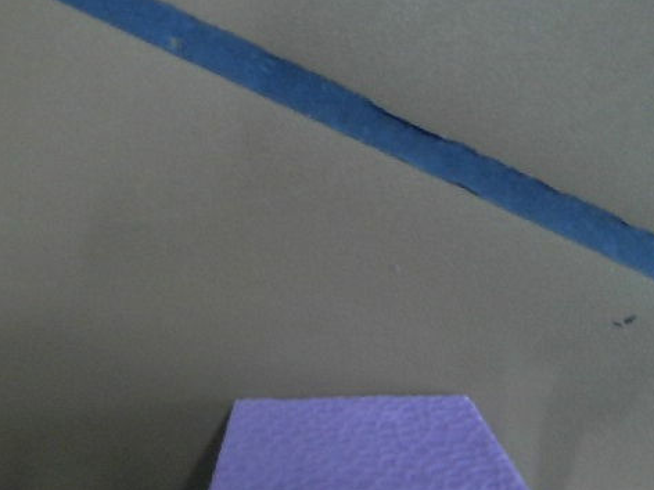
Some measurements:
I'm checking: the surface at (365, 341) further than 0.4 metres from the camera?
no

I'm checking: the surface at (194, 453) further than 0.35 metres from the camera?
no

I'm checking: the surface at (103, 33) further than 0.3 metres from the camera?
no

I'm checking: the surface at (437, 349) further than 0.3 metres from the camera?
no

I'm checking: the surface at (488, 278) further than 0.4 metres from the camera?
no

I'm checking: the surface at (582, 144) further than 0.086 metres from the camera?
yes

